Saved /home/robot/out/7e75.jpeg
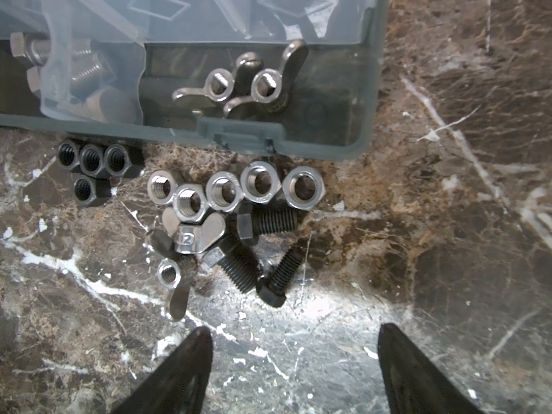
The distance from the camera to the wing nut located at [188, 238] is 14.9 cm.
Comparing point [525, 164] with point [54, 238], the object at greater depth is point [54, 238].
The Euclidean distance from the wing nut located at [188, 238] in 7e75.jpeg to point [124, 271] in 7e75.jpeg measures 7.5 cm.
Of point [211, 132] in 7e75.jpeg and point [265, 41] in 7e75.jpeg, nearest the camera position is point [211, 132] in 7e75.jpeg.
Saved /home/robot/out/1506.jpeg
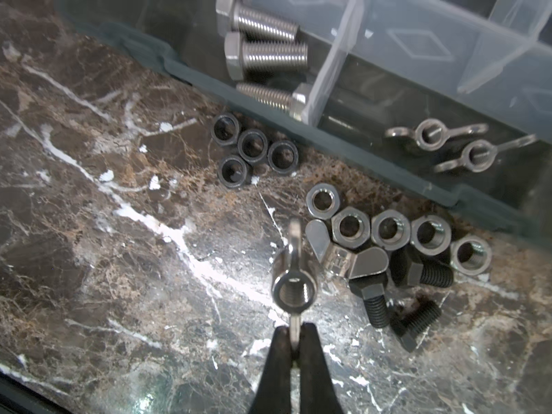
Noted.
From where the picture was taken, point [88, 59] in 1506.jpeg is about 18.7 cm away.
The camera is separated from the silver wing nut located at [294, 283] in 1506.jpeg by 9.1 cm.
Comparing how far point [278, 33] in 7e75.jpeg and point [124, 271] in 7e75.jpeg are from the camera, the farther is point [124, 271] in 7e75.jpeg.
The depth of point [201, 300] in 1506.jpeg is 18.0 cm.
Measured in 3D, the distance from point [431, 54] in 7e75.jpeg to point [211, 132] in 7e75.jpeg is 12.4 cm.
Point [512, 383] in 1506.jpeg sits 14.1 cm from the camera.
